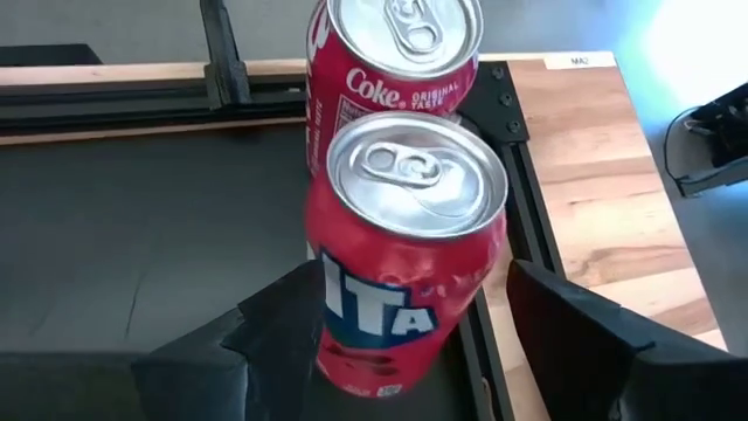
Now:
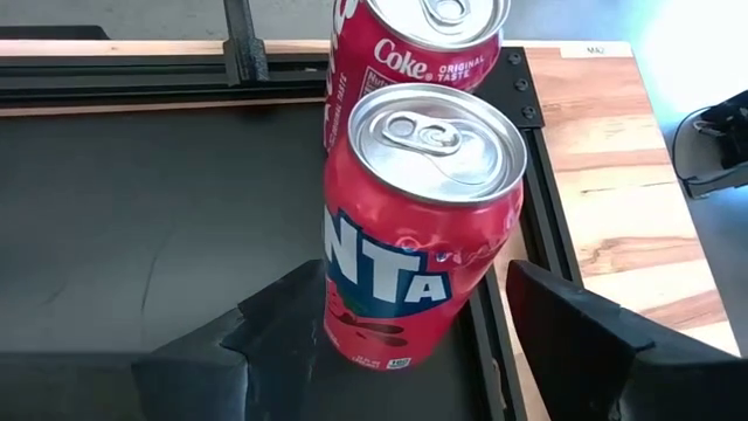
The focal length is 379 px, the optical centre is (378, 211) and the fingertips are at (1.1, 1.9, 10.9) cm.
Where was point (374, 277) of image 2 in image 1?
[359, 312]
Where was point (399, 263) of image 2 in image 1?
[383, 298]
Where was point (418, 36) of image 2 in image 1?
[390, 66]
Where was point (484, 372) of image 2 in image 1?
[474, 391]
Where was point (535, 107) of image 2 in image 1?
[520, 120]
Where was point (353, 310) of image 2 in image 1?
[341, 342]
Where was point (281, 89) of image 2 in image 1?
[262, 111]
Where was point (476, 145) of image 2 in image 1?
[456, 174]
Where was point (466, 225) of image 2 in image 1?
[449, 259]
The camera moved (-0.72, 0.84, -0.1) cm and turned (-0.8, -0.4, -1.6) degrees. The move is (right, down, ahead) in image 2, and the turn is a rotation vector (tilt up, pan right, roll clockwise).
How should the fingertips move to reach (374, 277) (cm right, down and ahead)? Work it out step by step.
Match in image 1: (359, 312)
Lens distortion: small
With the camera's turn undone = (359, 312) rotated by (0.8, 0.4, 1.6) degrees = (359, 306)
Parallax in y = 306 − 277 = 29 px
Pixels from centre = 306 − 211 = 95 px
Depth = (focal length × move down − pixels from centre × move ahead) / parallax = (379 × 0.84 − 95 × (-0.1)) / 29 = (318.36 − (-9.5)) / 29 = 327.86 / 29 = 11.3 cm
Right of the camera = (x − centre x) × depth / focal length = (374 − 378) × 11.3 / 379 = -0.1 cm
Down from the camera = (y − centre y) × depth / focal length = (277 − 211) × 11.3 / 379 = 2.0 cm
Offset = (right, down, depth) − fingertips = (-0.1, 2.0, 11.3) − (1.1, 1.9, 10.9) = (-1.2, 0.1, 0.4) cm
Is that point where the fingertips would close? yes
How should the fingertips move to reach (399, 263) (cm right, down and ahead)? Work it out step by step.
Match in image 1: (383, 298)
Lens distortion: small
With the camera's turn undone = (383, 298) rotated by (0.8, 0.4, 1.6) degrees = (383, 293)
Parallax in y = 293 − 263 = 30 px
Pixels from centre = 293 − 211 = 82 px
Depth = (focal length × move down − pixels from centre × move ahead) / parallax = (379 × 0.84 − 82 × (-0.1)) / 30 = (318.36 − (-8.2)) / 30 = 326.56 / 30 = 10.9 cm
Right of the camera = (x − centre x) × depth / focal length = (399 − 378) × 10.9 / 379 = 0.6 cm
Down from the camera = (y − centre y) × depth / focal length = (263 − 211) × 10.9 / 379 = 1.5 cm
Offset = (right, down, depth) − fingertips = (0.6, 1.5, 10.9) − (1.1, 1.9, 10.9) = (-0.5, -0.4, 0.0) cm
Is that point where the fingertips would close? yes
